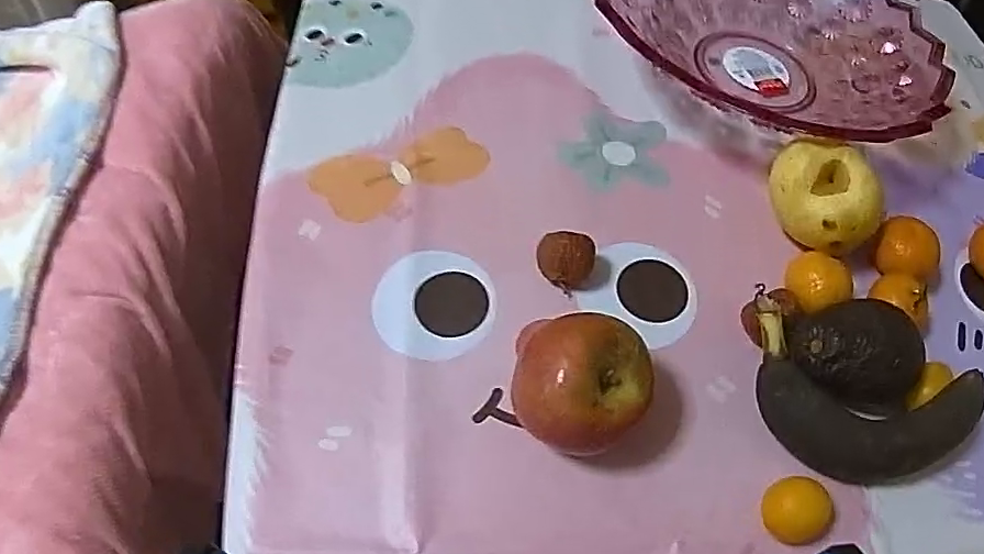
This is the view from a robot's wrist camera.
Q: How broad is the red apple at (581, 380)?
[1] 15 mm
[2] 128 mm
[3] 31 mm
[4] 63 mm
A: 4
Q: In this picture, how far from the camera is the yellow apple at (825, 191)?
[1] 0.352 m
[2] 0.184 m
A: 1
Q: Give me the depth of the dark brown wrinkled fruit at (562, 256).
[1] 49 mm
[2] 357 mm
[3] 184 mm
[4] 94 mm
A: 2
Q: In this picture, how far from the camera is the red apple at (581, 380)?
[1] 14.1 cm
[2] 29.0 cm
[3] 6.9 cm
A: 2
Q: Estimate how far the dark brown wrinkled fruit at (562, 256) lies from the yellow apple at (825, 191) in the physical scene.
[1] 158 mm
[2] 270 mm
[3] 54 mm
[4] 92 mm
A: 1
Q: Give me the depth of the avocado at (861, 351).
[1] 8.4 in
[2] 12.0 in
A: 2
